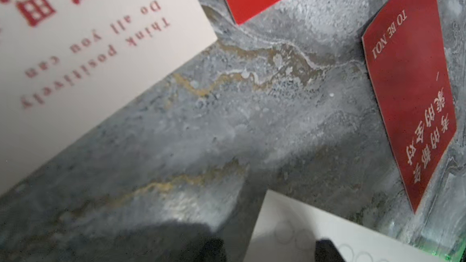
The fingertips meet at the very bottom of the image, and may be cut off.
gripper advance to level with the red card at pixel column 404, row 38 (centimeters)	10.3
